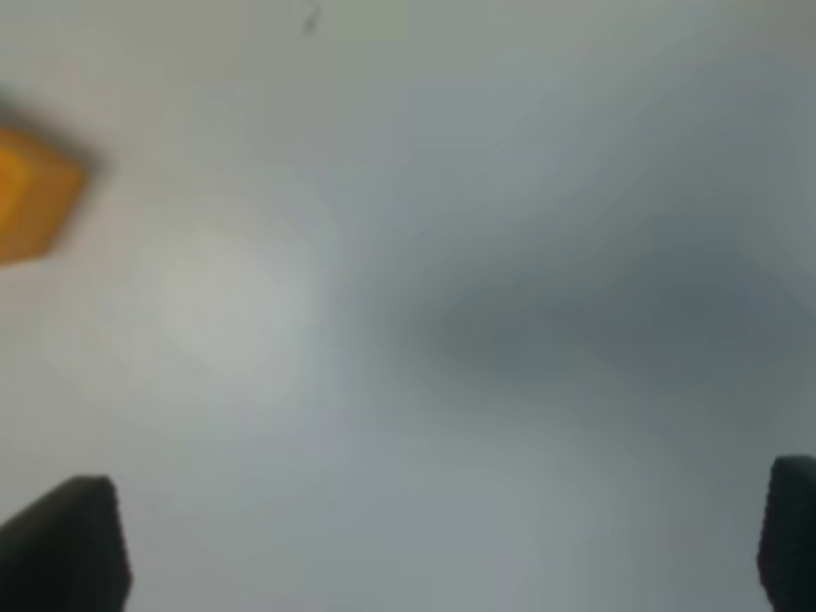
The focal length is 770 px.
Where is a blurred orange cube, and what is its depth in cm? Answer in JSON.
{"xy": [32, 191], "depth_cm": 25.4}
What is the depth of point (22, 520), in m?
0.10
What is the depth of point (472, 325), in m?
0.28
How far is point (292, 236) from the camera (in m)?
0.28
